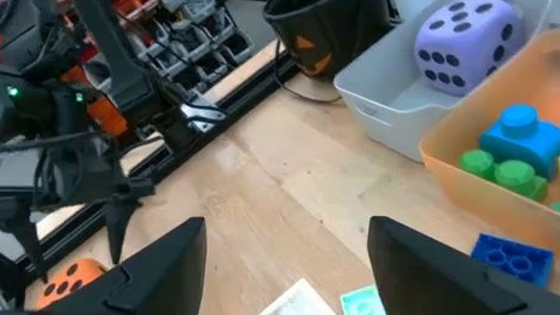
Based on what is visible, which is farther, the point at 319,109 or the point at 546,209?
the point at 319,109

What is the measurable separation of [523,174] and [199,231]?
31.3cm

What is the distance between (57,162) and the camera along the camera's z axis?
37.5cm

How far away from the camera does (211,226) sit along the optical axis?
0.508 m

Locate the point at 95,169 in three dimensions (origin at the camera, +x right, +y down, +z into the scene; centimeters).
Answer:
(-18.1, 1.2, 36.8)

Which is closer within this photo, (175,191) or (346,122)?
(346,122)

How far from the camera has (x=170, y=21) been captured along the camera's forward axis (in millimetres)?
2067

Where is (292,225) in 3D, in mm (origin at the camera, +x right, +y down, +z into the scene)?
(13, 77, 447)

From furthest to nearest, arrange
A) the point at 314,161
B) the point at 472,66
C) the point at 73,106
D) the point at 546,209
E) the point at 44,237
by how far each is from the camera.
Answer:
the point at 44,237
the point at 314,161
the point at 472,66
the point at 73,106
the point at 546,209

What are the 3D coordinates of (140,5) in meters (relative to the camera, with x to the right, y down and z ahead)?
(-0.722, -0.786, 1.966)

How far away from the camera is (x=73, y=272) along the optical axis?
432 mm

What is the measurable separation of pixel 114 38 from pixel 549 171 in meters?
0.543

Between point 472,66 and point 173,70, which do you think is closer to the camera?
point 472,66

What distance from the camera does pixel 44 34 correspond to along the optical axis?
393mm

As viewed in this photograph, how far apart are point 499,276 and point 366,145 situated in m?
0.422

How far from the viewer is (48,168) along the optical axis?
1.243ft

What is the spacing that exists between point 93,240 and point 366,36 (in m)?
0.524

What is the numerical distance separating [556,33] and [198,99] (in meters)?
0.551

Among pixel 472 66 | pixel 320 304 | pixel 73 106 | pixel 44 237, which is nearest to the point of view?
pixel 320 304

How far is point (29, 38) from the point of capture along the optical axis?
1.284ft

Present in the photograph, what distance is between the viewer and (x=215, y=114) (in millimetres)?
680

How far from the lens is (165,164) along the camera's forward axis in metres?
0.645

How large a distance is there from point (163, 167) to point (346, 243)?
14.47 inches
